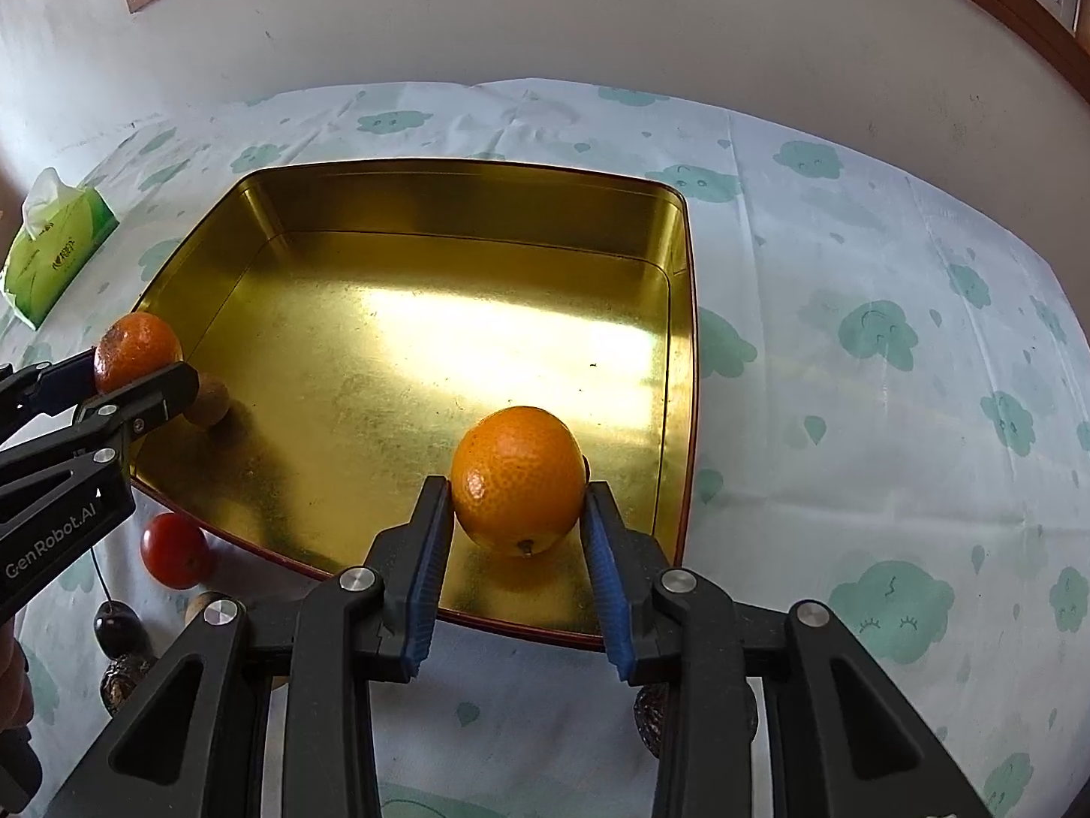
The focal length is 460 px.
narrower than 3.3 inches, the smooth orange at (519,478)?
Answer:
yes
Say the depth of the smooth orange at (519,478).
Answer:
Approximately 104 millimeters.
